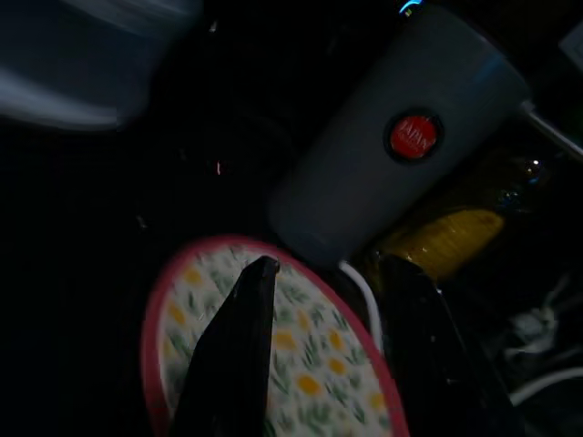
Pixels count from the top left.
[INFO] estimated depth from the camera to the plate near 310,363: 0.255 meters
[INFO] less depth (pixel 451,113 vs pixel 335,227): pixel 451,113
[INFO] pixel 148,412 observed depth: 0.167 meters
